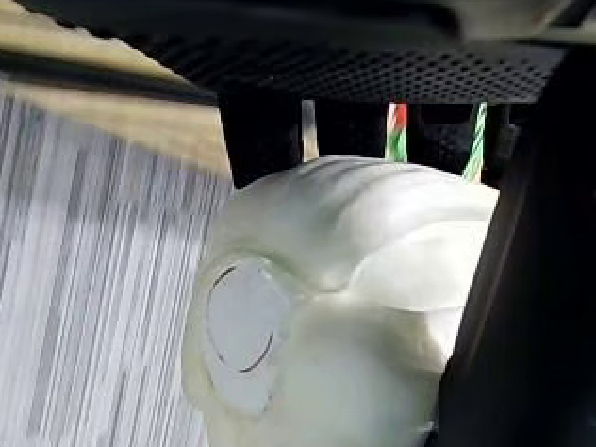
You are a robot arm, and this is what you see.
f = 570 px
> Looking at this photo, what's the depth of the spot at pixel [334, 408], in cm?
8.7 centimetres
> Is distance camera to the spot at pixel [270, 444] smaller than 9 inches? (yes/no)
yes
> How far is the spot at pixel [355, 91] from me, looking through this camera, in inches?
4.0 inches
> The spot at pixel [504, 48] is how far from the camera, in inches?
2.5 inches
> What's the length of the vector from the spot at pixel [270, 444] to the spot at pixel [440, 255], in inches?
1.7 inches
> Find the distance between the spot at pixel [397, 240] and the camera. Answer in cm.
9.9 centimetres
